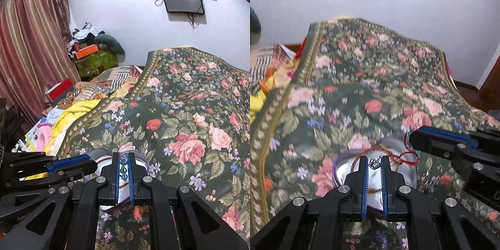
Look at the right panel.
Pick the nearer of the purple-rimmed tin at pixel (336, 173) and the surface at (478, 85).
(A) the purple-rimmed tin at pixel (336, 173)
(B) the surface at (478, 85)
(A)
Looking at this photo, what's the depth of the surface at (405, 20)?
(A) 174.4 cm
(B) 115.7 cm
(B)
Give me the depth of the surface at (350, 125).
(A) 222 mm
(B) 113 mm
(A)
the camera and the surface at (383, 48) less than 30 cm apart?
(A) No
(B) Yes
(A)
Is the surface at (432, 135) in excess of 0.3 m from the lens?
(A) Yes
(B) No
(B)
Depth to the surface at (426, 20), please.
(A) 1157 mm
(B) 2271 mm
(A)
